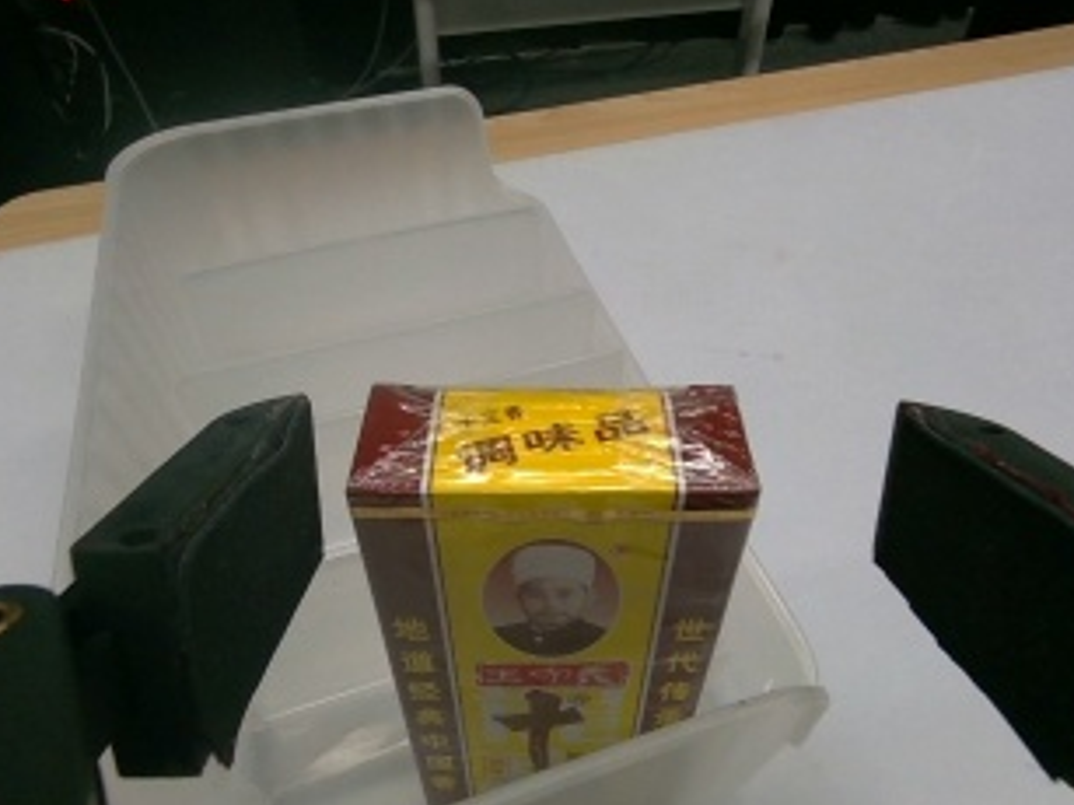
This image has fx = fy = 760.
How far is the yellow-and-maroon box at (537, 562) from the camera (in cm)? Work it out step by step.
True size ≈ 6.1 cm
Edges: (375, 605), (754, 505)
Size in pixels = √((754 − 375)² + (605 − 505)²) = 392 px
Depth = focal length × true size ÷ size in pixels = 760 × 6.1 ÷ 392 = 11.8 cm
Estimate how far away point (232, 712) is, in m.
0.074
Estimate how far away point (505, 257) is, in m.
0.276
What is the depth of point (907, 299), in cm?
32.8
